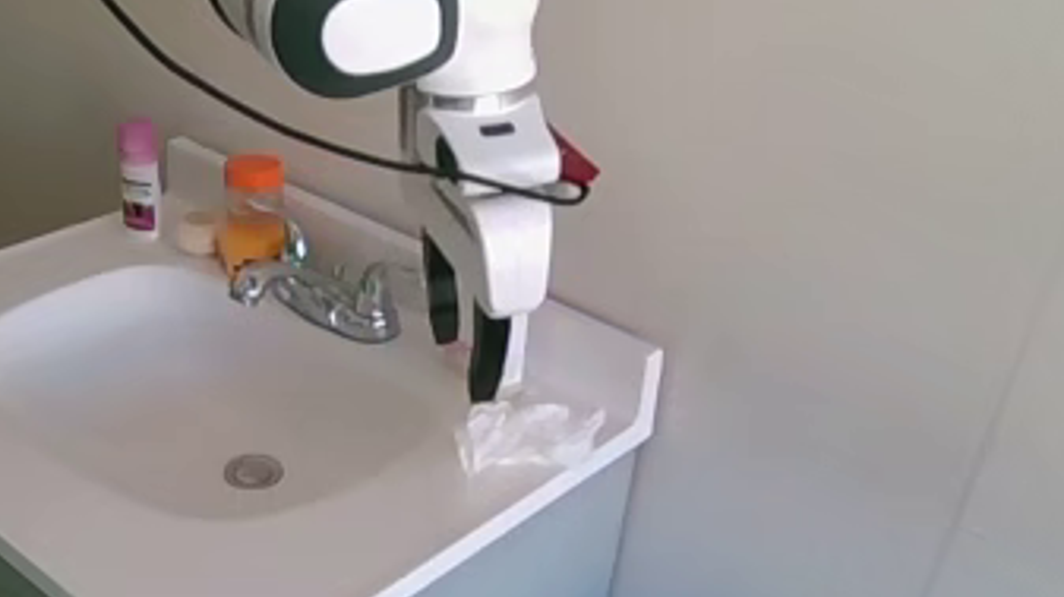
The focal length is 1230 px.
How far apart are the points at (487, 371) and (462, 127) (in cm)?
17.6
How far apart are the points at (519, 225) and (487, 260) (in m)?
0.028
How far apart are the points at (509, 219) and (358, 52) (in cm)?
13.3
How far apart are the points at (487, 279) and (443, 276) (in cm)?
15.4
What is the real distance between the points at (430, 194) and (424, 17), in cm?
17.1
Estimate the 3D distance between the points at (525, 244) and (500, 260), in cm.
1.8
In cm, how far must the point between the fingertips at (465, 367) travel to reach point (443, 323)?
4.4
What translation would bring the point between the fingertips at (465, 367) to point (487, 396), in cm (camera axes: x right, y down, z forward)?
1.3, 2.4, -3.9
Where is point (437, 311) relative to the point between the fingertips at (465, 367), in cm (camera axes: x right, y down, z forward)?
-2.0, -4.4, 1.3
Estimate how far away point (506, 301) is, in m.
0.762
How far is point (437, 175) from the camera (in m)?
0.792
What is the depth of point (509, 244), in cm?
74.4
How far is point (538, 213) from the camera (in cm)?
74.2
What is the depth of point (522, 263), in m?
0.751
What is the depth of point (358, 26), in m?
0.678
